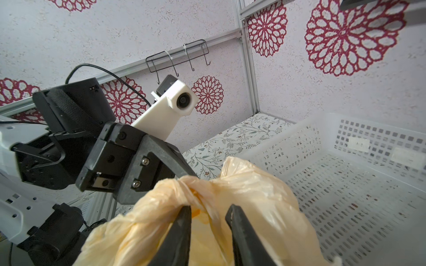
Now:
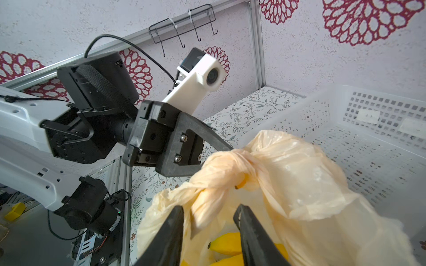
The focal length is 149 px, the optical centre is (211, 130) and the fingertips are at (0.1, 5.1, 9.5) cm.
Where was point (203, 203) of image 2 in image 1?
[129, 239]
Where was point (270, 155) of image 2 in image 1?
[231, 186]
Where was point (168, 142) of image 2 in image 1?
[128, 166]
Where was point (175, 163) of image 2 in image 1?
[132, 188]
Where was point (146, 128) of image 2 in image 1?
[103, 149]
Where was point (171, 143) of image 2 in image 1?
[131, 167]
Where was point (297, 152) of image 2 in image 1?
[256, 184]
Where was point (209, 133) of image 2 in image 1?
[170, 157]
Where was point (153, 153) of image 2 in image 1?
[112, 177]
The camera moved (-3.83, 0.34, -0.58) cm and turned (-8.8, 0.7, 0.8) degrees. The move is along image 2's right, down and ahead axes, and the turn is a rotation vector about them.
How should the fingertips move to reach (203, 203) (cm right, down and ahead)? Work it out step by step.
In image 1: (129, 239)
Lens distortion: small
Without the rotation = (129, 239) rotated by (8.8, -0.7, -0.8) degrees = (136, 209)
Shift in x = 136 - 203 = -67 px
Pixels from centre = 136 - 211 = -75 px
Depth = (focal length * move right - pixels from centre * move ahead) / shift = (149 * (-3.83) - (-75) * (-0.58)) / (-67) = (-570.67 - 43.5) / (-67) = -614.17 / (-67) = 9.2 cm
Right of the camera ~ -0.5 cm
Down from the camera ~ 4.2 cm
From the fingertips = (right, down, depth) - fingertips = (-0.5, 4.2, 9.2) - (0.1, 5.1, 9.5) = (-0.6, -0.9, -0.3) cm
If I closed now, would that point be between the fingertips? yes
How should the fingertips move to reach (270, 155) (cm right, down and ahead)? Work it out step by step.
In image 1: (231, 186)
Lens distortion: small
Without the rotation = (231, 186) rotated by (8.8, -0.7, -0.8) degrees = (229, 161)
Shift in x = 229 - 270 = -41 px
Pixels from centre = 229 - 211 = 18 px
Depth = (focal length * move right - pixels from centre * move ahead) / shift = (149 * (-3.83) - 18 * (-0.58)) / (-41) = (-570.67 - (-10.44)) / (-41) = -560.23 / (-41) = 13.7 cm
Right of the camera = (x - centre x) * depth / focal length = (270 - 211) * 13.7 / 149 = 5.4 cm
Down from the camera = (y - centre y) * depth / focal length = (155 - 130) * 13.7 / 149 = 2.3 cm
From the fingertips = (right, down, depth) - fingertips = (5.4, 2.3, 13.7) - (0.1, 5.1, 9.5) = (5.3, -2.8, 4.2) cm
If I closed now, would that point be between the fingertips? no
